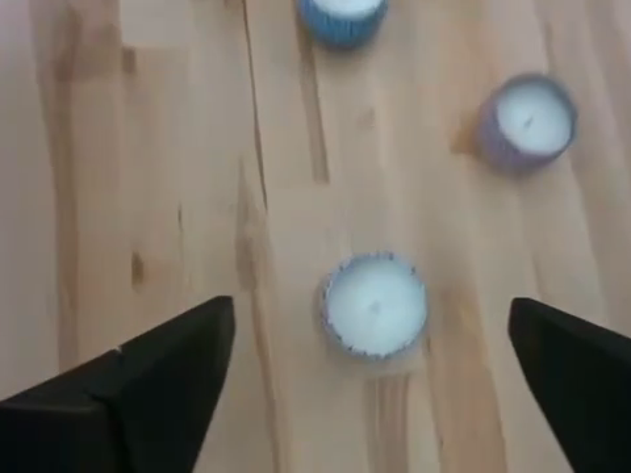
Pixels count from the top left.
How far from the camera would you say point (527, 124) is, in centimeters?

31.2 centimeters.

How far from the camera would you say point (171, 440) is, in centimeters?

7.6 centimeters.

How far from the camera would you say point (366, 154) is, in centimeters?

34.3 centimeters.

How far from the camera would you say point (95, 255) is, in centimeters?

30.4 centimeters.

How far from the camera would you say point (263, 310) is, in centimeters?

30.5 centimeters.

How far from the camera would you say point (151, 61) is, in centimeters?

34.7 centimeters.

